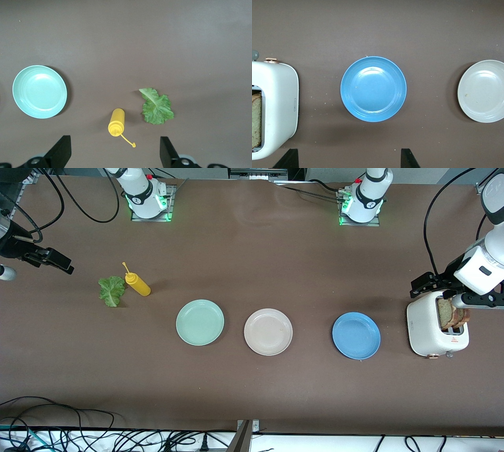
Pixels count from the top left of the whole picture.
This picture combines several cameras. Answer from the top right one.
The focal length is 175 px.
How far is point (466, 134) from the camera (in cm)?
57.4
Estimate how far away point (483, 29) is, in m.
0.549
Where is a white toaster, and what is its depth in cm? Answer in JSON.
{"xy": [278, 89], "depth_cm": 39.6}
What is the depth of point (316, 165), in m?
0.561
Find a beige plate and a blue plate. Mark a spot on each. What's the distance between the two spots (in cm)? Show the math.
Beige plate: pixel (483, 91), depth ~ 55.8 cm
Blue plate: pixel (373, 89), depth ~ 54.3 cm
Offset across the image ~ 35.8 cm
Depth offset = 55.8 - 54.3 = 1.5 cm
Total distance = sqrt(offset across the image**2 + depth offset**2) = sqrt(35.8**2 + 1.5**2) = 35.8 cm
